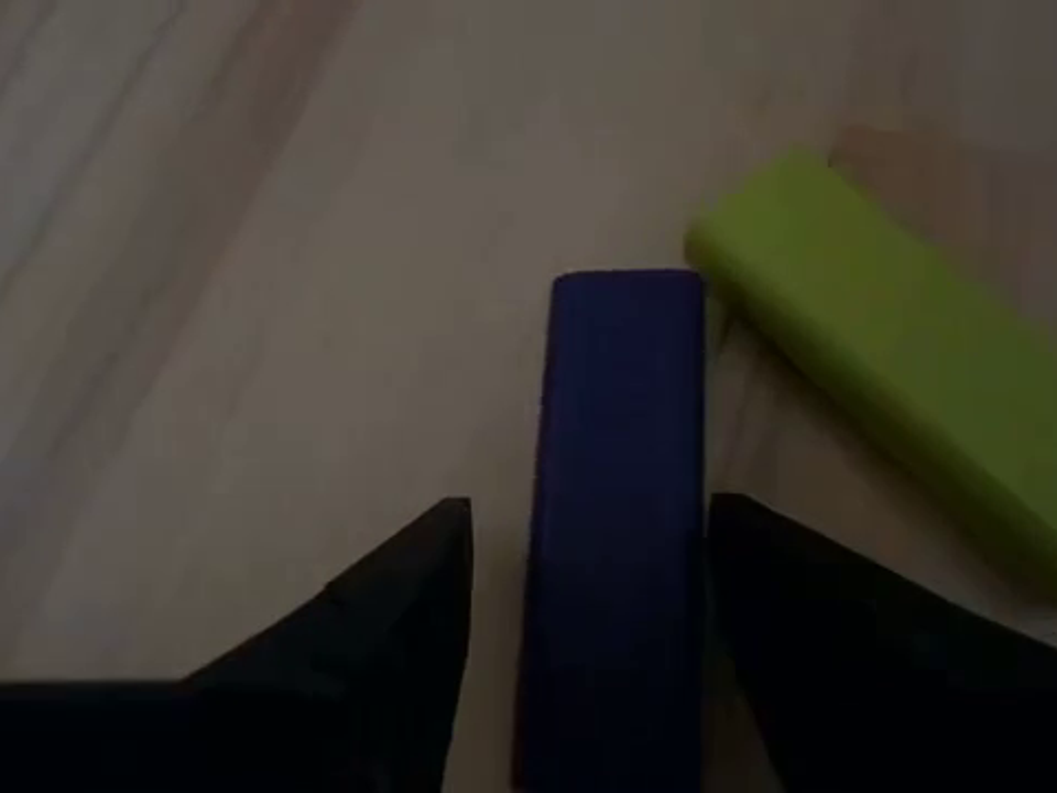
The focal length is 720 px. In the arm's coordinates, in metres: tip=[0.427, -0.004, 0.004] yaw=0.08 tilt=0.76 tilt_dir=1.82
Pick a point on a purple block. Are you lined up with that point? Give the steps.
Purple block: pixel (622, 474)
Where the gripper would land if lowered straight down: (594, 527)
Offset right in the image ≈ 0.005 m
Offset up in the image ≈ 0.004 m
Image right, in the arm's axes = (cos(yaw), sin(yaw)) = (cos(0.08), sin(0.08)) = (0.997, 0.080)
Image up, in the arm's axes = (-sin(yaw), cos(yaw)) = (-0.080, 0.997)
Move = offset right · image right + offset up · image up = 0.005 · (0.997, 0.080) + 0.004 · (-0.080, 0.997) = (0.005, 0.004) m
Goal = tip + move = (0.427, -0.004) + (0.005, 0.004) = (0.432, 0.000) m
Distance to move = √(0.005² + 0.004²) = 0.006 m
Lined up (within 0.02 m)? 0.006 < 0.02, so yes
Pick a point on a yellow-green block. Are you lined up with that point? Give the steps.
Yellow-green block: pixel (932, 419)
Where the gripper would land if lowered straight down: (594, 527)
Offset right in the image ≈ 0.047 m
Offset up in the image ≈ 0.009 m
Image right, in the arm's axes = (cos(yaw), sin(yaw)) = (cos(0.08), sin(0.08)) = (0.997, 0.080)
Image up, in the arm's axes = (-sin(yaw), cos(yaw)) = (-0.080, 0.997)
Move = offset right · image right + offset up · image up = 0.047 · (0.997, 0.080) + 0.009 · (-0.080, 0.997) = (0.046, 0.013) m
Goal = tip + move = (0.427, -0.004) + (0.046, 0.013) = (0.473, 0.009) m
Distance to move = √(0.046² + 0.013²) = 0.048 m
Lined up (within 0.02 m)? 0.048 ≥ 0.02, so no
